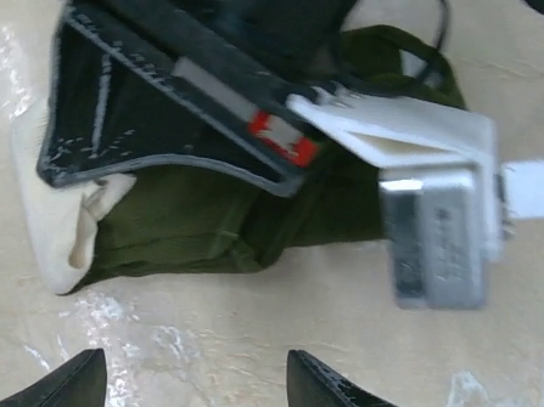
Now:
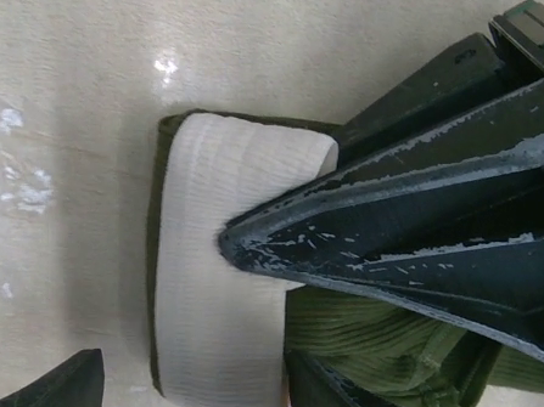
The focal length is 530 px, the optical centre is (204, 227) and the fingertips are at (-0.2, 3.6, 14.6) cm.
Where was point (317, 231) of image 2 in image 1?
[64, 141]
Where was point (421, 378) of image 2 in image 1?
[223, 246]
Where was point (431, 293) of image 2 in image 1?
[140, 155]
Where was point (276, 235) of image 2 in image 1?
[50, 152]
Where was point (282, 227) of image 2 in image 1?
[49, 146]
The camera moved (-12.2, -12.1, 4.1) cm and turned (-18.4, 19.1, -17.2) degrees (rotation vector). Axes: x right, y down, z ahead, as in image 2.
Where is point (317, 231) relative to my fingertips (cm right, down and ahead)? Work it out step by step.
Match in image 1: (64, 141)
Lens distortion: small
With the camera's turn undone = (64, 141) rotated by (18.4, -19.1, 17.2) degrees = (-113, -166)
Shift in x = -113 - 317 = -430 px
Pixels from centre = -113 - 204 = -317 px
Depth = (focal length × move right - pixels from centre × move ahead) / shift = (530 × (-12.2) - (-317) × 4.1) / (-430) = (-6466 - (-1299.7)) / (-430) = -5166.3 / (-430) = 12.0 cm
Right of the camera = (x - centre x) × depth / focal length = (317 - 204) × 12.0 / 530 = 2.6 cm
Down from the camera = (y - centre y) × depth / focal length = (231 - 227) × 12.0 / 530 = 0.1 cm
From the fingertips = (right, down, depth) - fingertips = (2.6, 0.1, 12.0) - (-0.2, 3.6, 14.6) = (2.8, -3.5, -2.6) cm
If I closed now, would that point be between the fingertips? no
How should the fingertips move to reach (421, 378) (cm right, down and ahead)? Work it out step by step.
Match in image 1: (223, 246)
Lens distortion: small
With the camera's turn undone = (223, 246) rotated by (18.4, -19.1, 17.2) degrees = (60, 46)
Shift in x = 60 - 421 = -361 px
Pixels from centre = 60 - 204 = -144 px
Depth = (focal length × move right - pixels from centre × move ahead) / shift = (530 × (-12.2) - (-144) × 4.1) / (-361) = (-6466 - (-590.4)) / (-361) = -5875.6 / (-361) = 16.3 cm
Right of the camera = (x - centre x) × depth / focal length = (421 - 204) × 16.3 / 530 = 6.7 cm
Down from the camera = (y - centre y) × depth / focal length = (378 - 227) × 16.3 / 530 = 4.6 cm
From the fingertips = (right, down, depth) - fingertips = (6.7, 4.6, 16.3) - (-0.2, 3.6, 14.6) = (6.9, 1.0, 1.7) cm
If I closed now, would that point be between the fingertips? no
